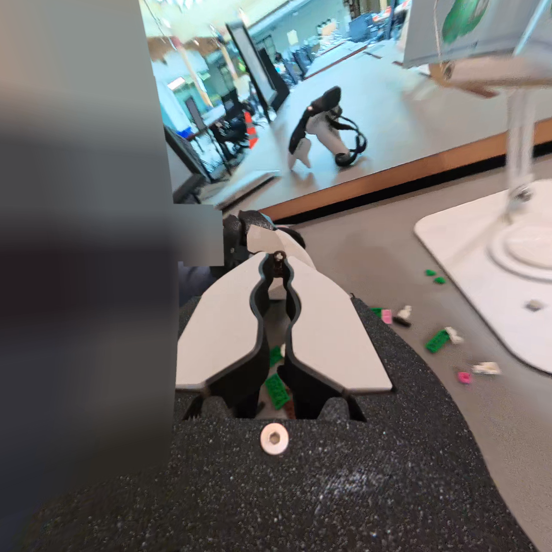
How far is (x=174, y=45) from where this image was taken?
4.363 meters

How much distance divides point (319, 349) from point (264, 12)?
661.9 cm

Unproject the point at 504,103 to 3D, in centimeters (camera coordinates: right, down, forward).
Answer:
(36.2, -27.5, 37.2)

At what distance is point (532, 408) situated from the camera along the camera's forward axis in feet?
0.522

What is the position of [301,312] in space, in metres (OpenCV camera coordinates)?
(0.009, 0.013, 0.087)

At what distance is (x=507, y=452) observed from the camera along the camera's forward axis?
0.150 meters

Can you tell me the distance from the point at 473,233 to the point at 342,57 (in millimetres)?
3398

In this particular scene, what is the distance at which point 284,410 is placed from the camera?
0.225 metres

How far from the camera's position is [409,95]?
1.968ft

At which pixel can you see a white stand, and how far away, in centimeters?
(497, 268), 23.3 centimeters

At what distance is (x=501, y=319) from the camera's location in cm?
20.0

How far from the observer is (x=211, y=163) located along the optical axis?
15.901ft

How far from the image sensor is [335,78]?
1.399 meters

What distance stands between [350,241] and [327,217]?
9.5 centimetres

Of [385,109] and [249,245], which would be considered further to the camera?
[385,109]

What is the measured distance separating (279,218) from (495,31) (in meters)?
0.338

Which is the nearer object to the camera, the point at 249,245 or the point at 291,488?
the point at 291,488

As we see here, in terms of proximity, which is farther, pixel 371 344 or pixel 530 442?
pixel 530 442
